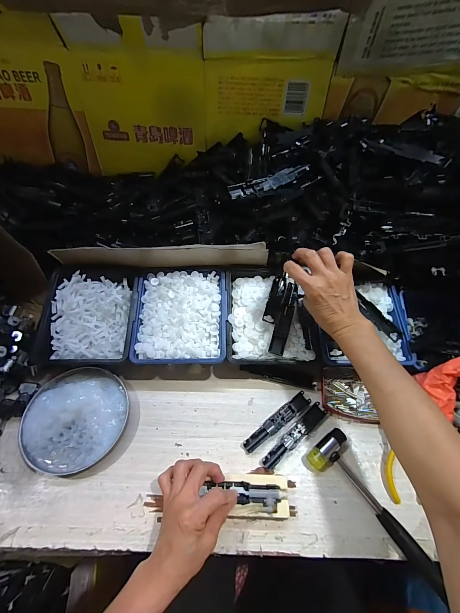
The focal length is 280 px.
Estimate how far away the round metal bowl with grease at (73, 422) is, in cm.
40.5
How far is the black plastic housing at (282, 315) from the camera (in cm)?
43.5
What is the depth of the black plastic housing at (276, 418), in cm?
41.8
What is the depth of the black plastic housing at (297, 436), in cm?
40.8
